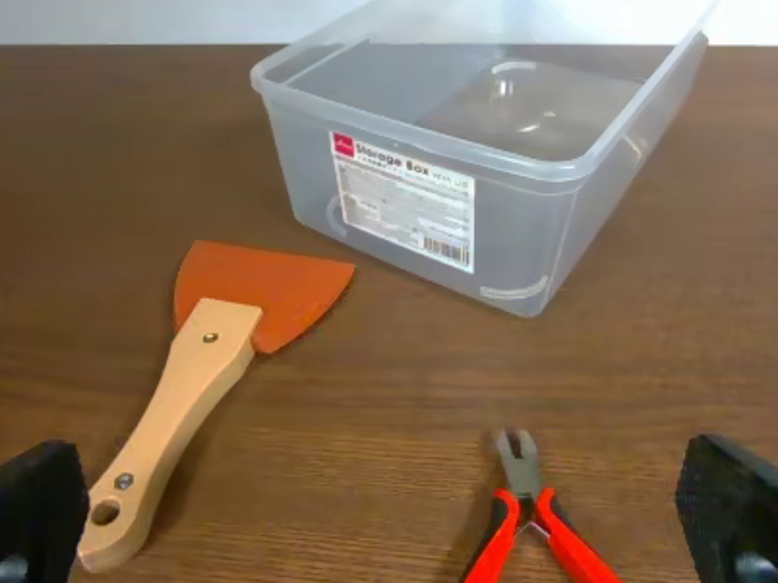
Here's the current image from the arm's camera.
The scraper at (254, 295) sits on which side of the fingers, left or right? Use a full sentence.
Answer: For alignment with the scraper at (254, 295), the direction of travel is left.
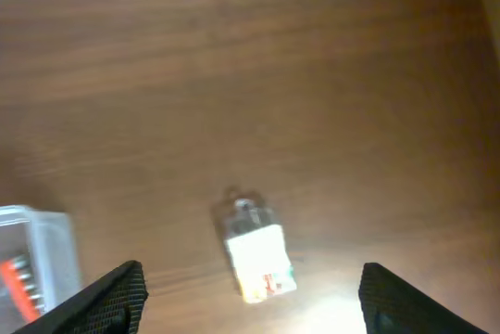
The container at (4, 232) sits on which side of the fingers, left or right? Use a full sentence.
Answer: For alignment with the container at (4, 232), the direction of travel is left.
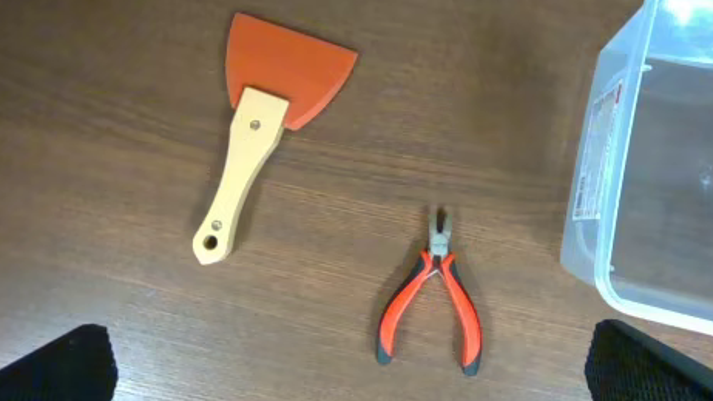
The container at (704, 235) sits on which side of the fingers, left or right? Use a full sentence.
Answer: For alignment with the container at (704, 235), the direction of travel is right.
